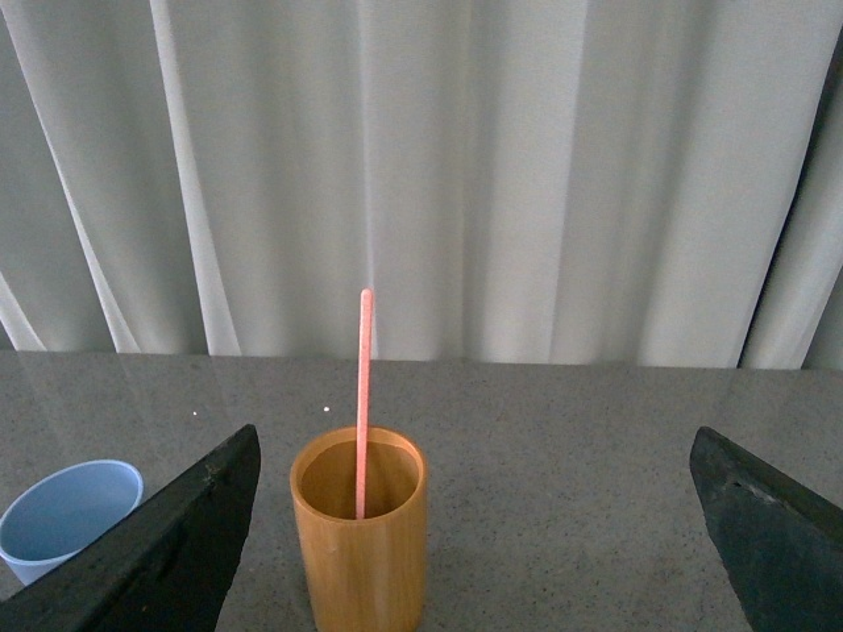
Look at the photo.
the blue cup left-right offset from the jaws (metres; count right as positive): -0.249
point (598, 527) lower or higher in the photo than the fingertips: lower
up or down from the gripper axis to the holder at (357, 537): down
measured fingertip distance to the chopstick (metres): 0.241
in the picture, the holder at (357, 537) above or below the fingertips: below
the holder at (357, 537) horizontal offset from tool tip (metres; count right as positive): -0.043
